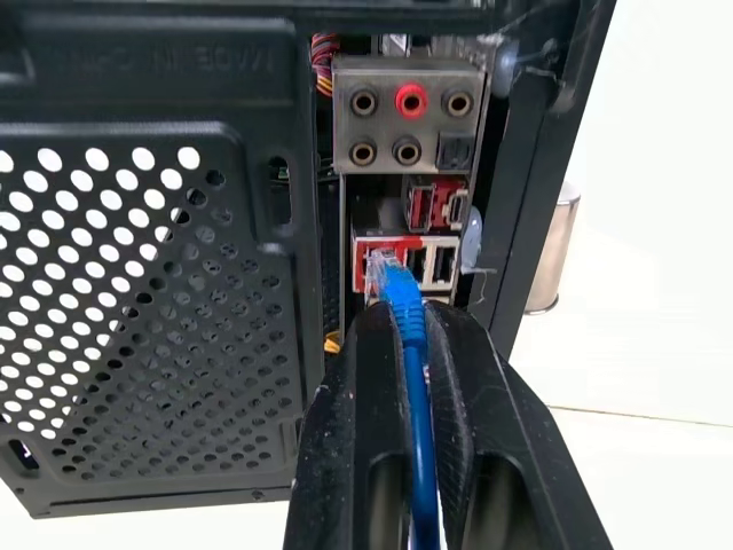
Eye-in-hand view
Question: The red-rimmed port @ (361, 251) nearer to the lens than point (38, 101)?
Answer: nope

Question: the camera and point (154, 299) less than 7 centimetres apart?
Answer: nope

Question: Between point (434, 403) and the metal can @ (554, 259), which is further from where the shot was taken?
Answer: the metal can @ (554, 259)

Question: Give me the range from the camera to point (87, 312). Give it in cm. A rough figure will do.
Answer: ~13 centimetres

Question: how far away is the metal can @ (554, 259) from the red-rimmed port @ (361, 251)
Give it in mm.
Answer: ~198 millimetres

